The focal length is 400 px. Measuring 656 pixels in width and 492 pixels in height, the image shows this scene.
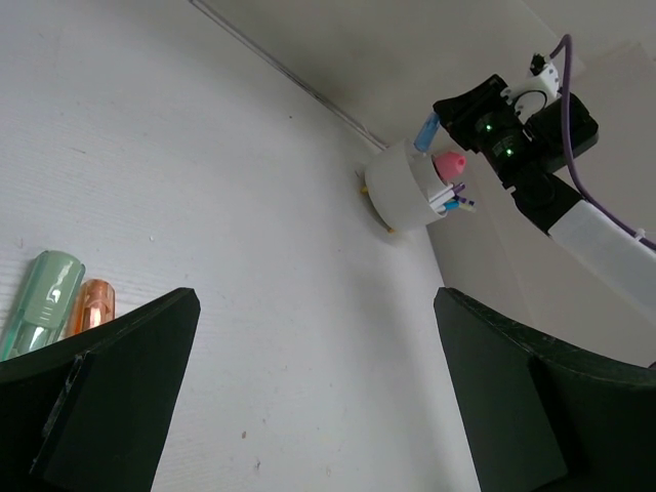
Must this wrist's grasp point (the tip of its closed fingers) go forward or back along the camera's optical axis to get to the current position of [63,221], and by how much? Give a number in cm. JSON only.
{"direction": "forward", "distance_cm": 11.6}

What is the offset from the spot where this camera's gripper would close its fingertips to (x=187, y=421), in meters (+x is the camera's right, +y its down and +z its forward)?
(-0.096, 0.104, 0.133)

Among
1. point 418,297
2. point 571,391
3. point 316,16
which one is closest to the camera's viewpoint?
point 571,391

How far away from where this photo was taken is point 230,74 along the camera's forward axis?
1.622ft

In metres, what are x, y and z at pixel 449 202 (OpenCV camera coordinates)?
(0.203, -0.085, 0.687)

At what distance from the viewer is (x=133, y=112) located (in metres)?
0.35

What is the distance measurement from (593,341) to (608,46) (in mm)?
543

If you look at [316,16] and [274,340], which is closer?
[274,340]

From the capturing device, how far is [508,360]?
0.295 feet

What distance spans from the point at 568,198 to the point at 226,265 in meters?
0.40

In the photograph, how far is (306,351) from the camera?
416mm

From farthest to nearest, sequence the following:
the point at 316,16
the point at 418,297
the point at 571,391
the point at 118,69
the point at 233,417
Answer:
1. the point at 418,297
2. the point at 316,16
3. the point at 118,69
4. the point at 233,417
5. the point at 571,391

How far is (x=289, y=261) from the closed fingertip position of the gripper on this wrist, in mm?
301

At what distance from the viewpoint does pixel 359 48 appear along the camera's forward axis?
2.122ft

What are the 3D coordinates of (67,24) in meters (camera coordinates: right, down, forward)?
(-0.218, -0.188, 0.328)

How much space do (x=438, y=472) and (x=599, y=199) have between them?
0.57 metres

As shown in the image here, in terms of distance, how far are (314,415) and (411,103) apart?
2.078 feet

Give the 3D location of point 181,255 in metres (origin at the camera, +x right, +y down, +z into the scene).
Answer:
(-0.124, 0.003, 0.333)

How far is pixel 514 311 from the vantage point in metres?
0.80

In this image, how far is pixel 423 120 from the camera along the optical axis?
33.61 inches

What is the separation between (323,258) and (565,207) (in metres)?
0.29

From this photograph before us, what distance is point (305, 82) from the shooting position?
2.289ft

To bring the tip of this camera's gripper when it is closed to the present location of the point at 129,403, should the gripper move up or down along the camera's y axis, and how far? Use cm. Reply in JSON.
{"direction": "down", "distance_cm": 2.2}

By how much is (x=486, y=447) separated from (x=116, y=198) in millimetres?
300

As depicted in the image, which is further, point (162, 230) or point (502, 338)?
point (162, 230)

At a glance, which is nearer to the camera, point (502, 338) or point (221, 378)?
point (502, 338)

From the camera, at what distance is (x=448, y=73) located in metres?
0.73
